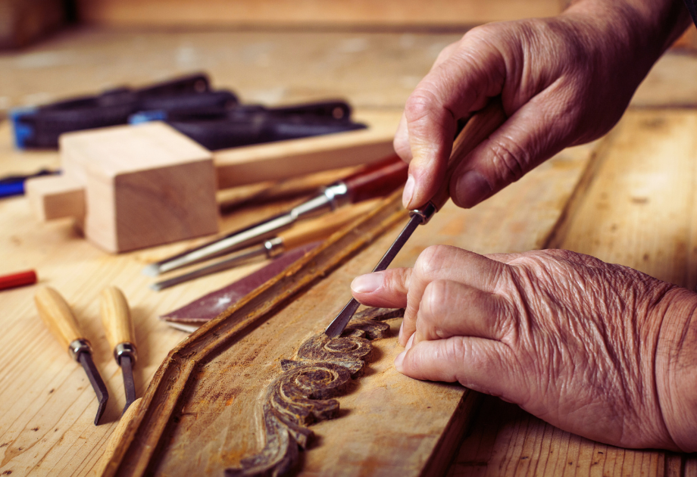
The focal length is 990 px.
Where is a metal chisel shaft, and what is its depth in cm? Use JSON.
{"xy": [436, 203], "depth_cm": 53.4}
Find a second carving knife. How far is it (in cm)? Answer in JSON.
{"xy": [306, 210], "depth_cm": 62.6}
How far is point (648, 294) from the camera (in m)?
0.458
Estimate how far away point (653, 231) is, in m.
0.641
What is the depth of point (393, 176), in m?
0.664
